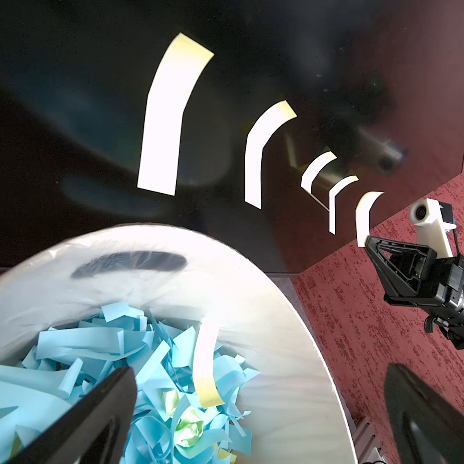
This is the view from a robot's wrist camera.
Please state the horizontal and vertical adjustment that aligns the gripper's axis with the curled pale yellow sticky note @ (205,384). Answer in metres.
left by 0.048 metres / down by 0.124 metres
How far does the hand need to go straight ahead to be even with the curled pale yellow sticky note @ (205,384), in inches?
approximately 3.2 inches
